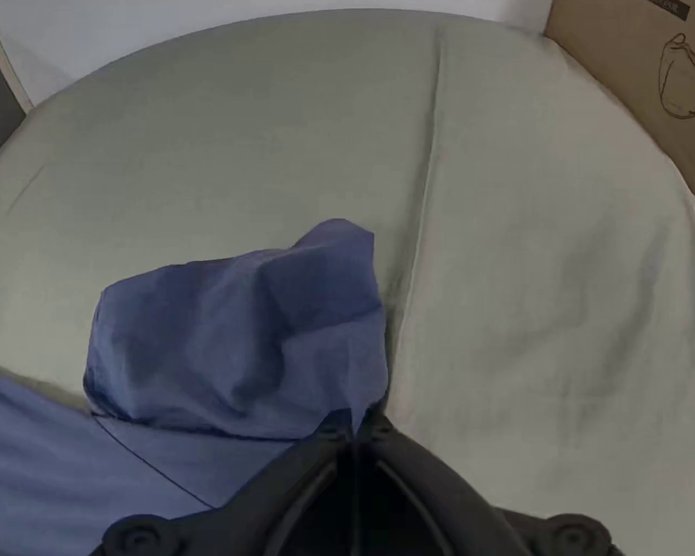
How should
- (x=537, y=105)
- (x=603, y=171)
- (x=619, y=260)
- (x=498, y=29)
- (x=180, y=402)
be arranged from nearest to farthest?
1. (x=180, y=402)
2. (x=619, y=260)
3. (x=603, y=171)
4. (x=537, y=105)
5. (x=498, y=29)

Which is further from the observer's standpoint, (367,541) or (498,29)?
(498,29)

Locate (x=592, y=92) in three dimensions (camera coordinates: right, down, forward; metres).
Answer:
(0.357, -0.277, 0.310)

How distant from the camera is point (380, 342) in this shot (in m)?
0.141

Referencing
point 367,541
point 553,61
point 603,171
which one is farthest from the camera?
point 553,61

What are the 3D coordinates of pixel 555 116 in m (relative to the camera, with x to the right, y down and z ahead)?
(0.219, -0.173, 0.253)

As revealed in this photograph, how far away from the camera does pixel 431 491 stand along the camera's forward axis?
2.30 inches

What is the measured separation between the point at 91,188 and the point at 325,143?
22.6 centimetres

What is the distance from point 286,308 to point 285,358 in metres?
0.023

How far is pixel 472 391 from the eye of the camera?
0.128 m

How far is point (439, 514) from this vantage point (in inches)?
2.05

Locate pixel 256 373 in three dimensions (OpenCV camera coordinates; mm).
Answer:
(-40, 42, 130)

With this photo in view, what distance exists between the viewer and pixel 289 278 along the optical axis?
5.59 inches

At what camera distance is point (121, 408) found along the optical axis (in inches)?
4.88

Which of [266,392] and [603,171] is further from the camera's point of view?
[603,171]

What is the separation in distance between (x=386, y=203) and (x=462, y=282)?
6.7 cm

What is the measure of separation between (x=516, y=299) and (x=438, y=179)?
0.311ft

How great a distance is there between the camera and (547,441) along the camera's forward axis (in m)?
0.112

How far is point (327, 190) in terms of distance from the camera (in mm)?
194

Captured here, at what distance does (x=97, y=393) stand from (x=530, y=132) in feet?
1.226

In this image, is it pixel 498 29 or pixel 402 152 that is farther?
pixel 498 29

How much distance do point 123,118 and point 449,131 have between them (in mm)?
381

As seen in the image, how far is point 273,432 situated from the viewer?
4.80 inches
